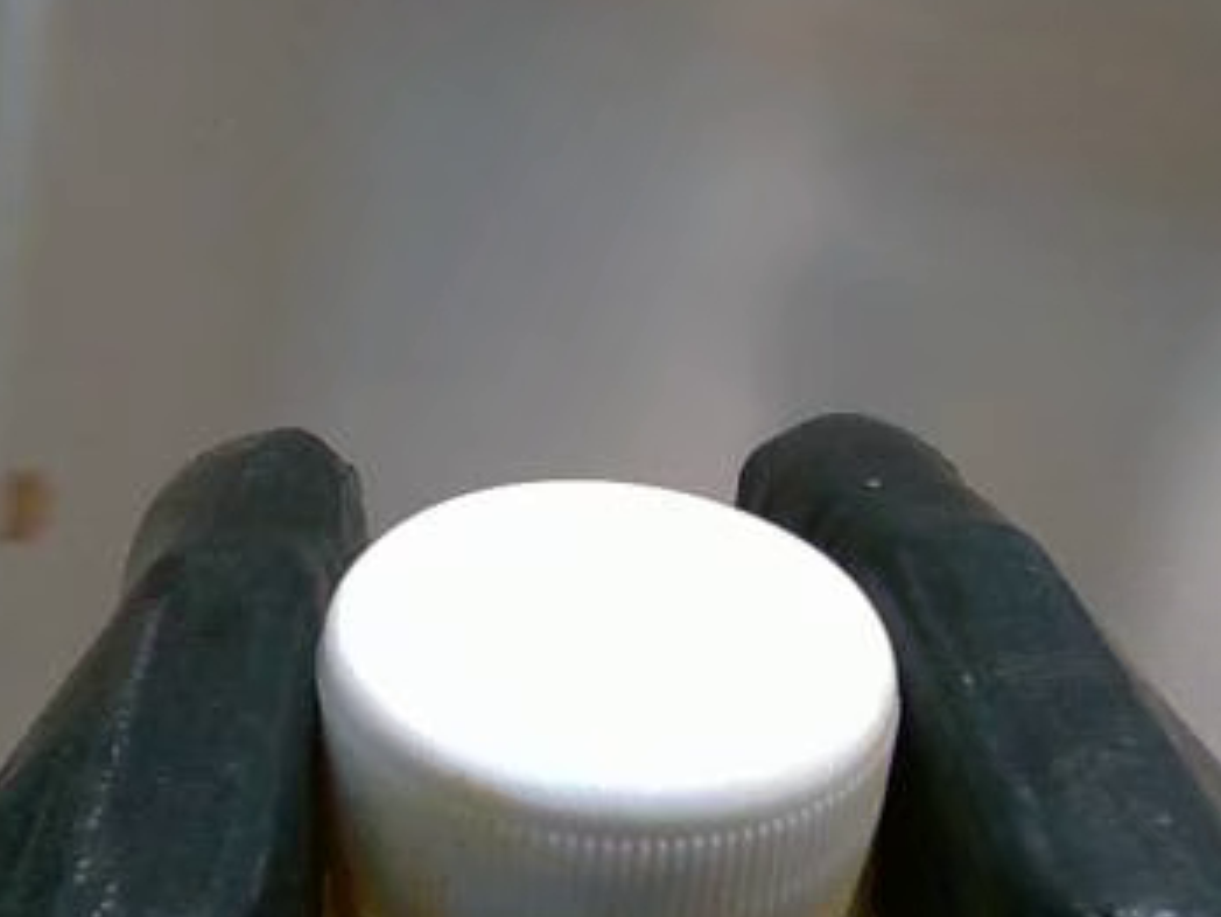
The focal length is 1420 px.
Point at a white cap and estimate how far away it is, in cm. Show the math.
Location: (610, 698)
Edge pixels: (334, 778), (883, 778)
Apparent span = 883 − 334 = 549 px
Real span ≈ 2.4 cm
Distance from the camera = focal length × real span ÷ apparent span = 1420 × 2.4 ÷ 549 = 6.2 cm
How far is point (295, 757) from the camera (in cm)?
6.3
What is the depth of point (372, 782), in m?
0.062
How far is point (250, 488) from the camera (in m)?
0.079
